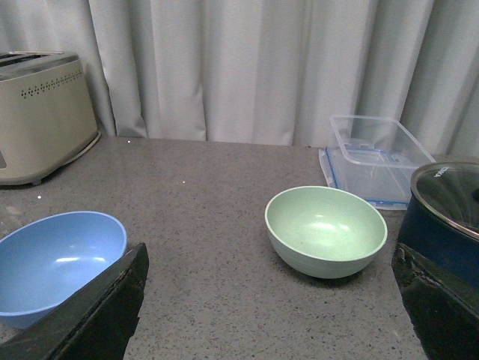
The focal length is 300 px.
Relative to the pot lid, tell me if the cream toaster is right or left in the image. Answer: left
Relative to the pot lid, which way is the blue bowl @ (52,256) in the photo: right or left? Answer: left
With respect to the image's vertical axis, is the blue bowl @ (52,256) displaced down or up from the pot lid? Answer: down
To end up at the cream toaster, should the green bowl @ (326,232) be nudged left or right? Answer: left
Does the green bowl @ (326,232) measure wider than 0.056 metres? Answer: yes
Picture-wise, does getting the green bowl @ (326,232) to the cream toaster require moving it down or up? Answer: up
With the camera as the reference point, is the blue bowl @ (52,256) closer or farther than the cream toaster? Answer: closer
